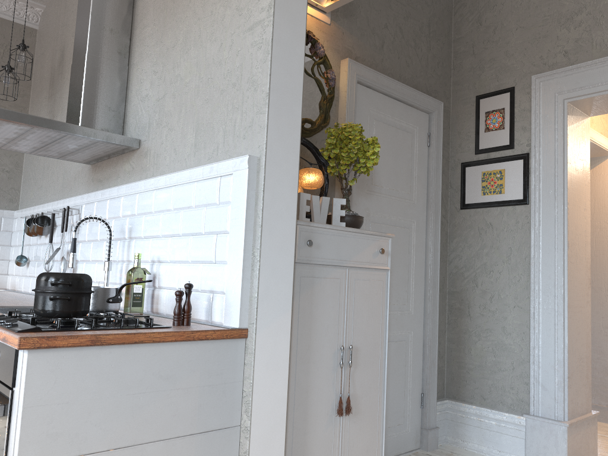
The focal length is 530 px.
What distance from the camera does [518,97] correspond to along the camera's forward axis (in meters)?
3.42

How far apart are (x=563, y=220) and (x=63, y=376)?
2738mm

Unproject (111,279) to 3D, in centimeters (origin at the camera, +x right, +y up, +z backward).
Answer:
(-116, -28, -284)

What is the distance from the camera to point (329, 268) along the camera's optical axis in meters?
2.30

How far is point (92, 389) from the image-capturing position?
1.59 metres

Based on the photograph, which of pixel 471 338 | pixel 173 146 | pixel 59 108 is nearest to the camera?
pixel 173 146

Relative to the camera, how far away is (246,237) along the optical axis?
2.00 meters

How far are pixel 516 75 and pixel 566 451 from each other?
7.57ft

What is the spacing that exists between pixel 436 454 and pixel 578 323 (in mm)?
1181

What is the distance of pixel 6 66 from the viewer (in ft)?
12.7

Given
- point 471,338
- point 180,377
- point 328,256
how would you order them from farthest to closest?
point 471,338 → point 328,256 → point 180,377

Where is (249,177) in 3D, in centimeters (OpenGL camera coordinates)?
(-30, 19, -202)

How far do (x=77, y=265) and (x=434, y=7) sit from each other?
2.94m

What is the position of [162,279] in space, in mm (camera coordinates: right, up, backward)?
(-756, -239, -2420)

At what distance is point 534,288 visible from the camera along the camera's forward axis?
3200mm

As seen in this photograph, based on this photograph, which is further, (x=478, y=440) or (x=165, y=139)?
(x=478, y=440)

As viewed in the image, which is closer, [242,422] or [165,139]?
[242,422]

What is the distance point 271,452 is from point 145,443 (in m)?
0.49

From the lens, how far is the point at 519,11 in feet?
11.4

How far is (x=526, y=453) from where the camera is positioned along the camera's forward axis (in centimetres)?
310

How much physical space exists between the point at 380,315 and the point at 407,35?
6.38 feet

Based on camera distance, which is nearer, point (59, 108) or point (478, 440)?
point (478, 440)

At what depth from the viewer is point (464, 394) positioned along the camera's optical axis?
3488 mm
